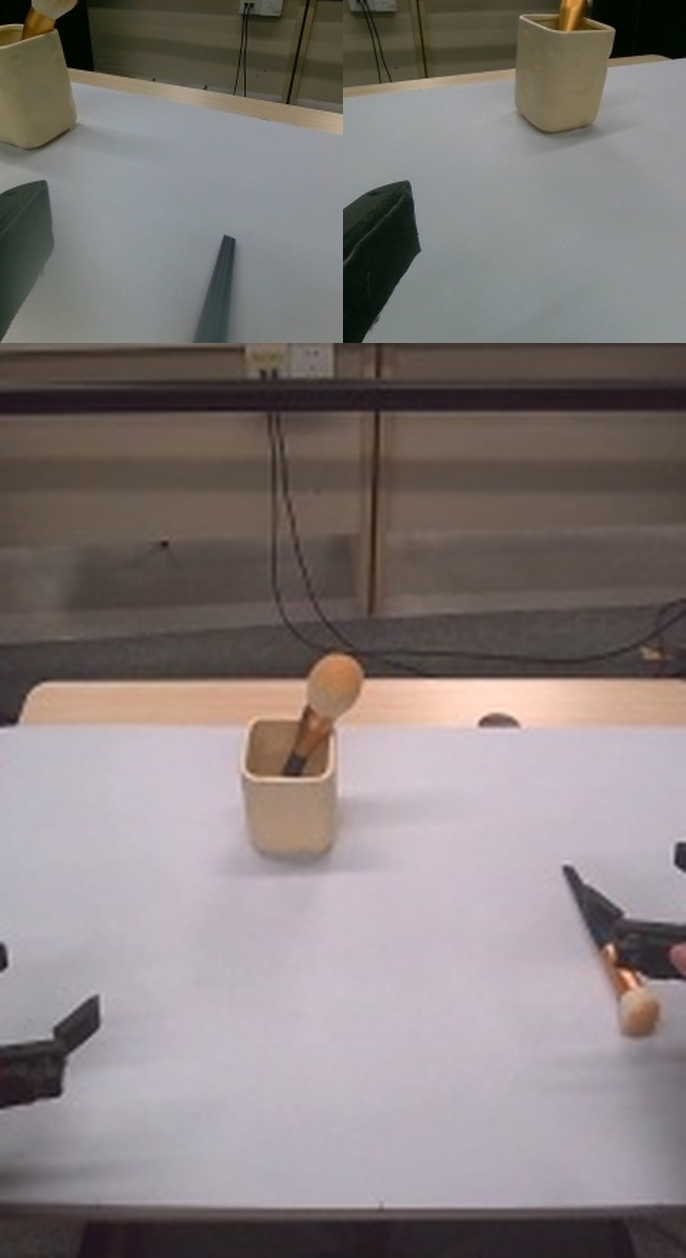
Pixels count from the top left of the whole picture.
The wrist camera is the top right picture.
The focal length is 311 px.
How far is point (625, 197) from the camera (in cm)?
26.6
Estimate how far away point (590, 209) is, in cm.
25.2
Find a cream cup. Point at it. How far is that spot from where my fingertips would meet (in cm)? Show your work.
Where the fingertips would meet: pixel (558, 192), depth ≈ 11.4 cm
Cream cup: pixel (561, 69), depth ≈ 29.7 cm
Ahead = object depth − fingertip depth = 29.7 − 11.4 = 18.3 cm
Right of the fingertips ≈ 1.8 cm
Down from the fingertips ≈ -10.5 cm
Distance = √(ahead² + right² + down²) = √(18.3² + 1.8² + (-10.5)²) = 21.2 cm
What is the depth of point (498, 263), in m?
0.20
